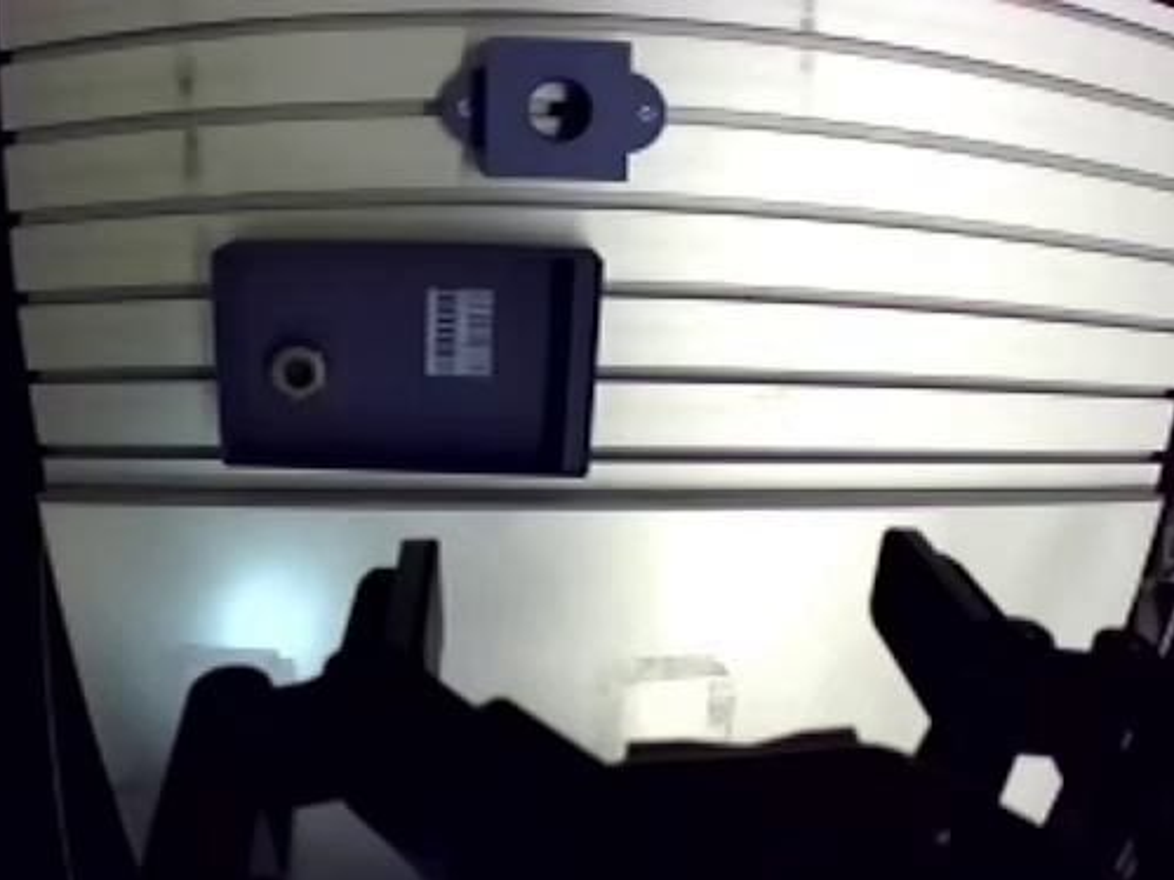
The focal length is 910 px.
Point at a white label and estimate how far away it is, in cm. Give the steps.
Pixel: (457, 304)
Opposite edges: (459, 290), (459, 375)
Span in the image = 375 − 290 = 85 px
True span ≈ 4.8 cm
Depth = focal length × true span ÷ span in the image = 910 × 4.8 ÷ 85 = 51.4 cm
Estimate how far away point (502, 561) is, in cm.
55.0
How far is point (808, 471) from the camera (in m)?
0.545
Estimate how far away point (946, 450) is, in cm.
54.0
